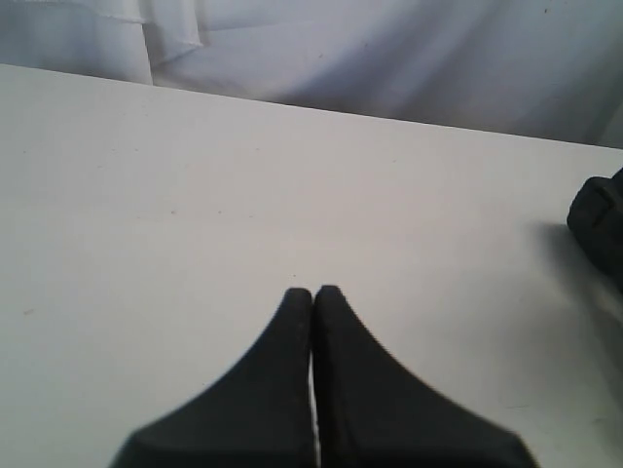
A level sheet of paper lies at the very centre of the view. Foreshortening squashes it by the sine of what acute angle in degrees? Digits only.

37

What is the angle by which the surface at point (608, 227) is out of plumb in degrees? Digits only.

4

